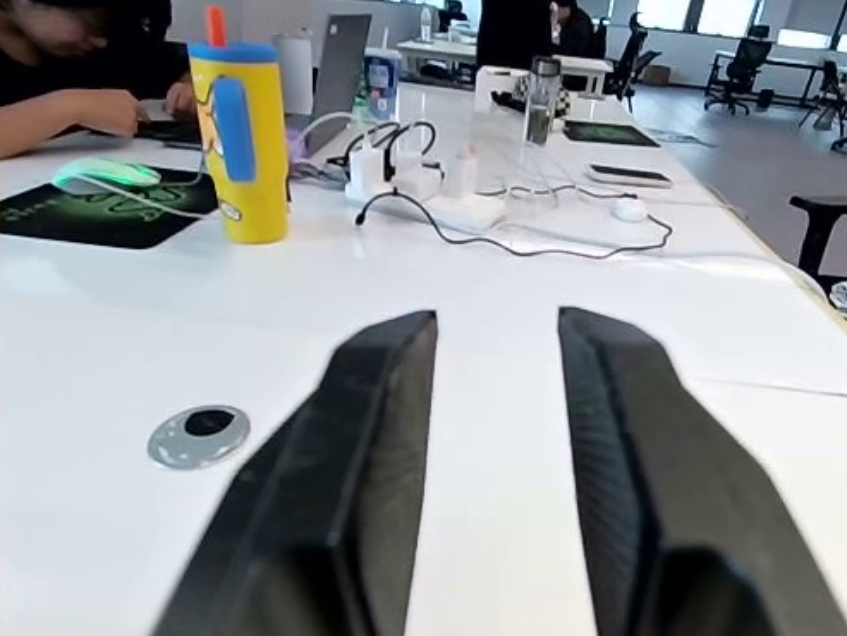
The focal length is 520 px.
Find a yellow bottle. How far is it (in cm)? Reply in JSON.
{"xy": [237, 83], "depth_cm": 51.4}
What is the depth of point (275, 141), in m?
0.57
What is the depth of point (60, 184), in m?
0.68
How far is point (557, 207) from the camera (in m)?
0.82
